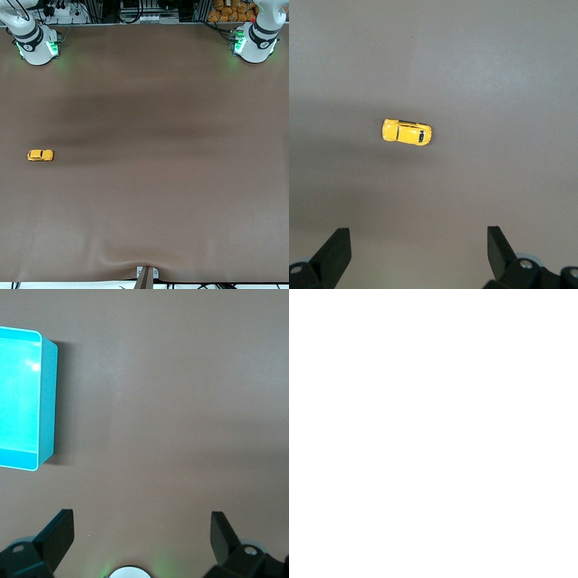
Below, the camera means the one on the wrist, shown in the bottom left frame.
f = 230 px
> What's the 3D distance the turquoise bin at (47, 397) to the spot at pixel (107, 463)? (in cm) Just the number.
23.4
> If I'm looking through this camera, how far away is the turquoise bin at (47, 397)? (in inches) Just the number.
24.0
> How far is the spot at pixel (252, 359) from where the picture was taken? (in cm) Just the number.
58.1
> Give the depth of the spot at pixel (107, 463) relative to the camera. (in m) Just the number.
0.665
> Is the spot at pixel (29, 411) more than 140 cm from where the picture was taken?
No.
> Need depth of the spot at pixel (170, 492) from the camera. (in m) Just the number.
0.665
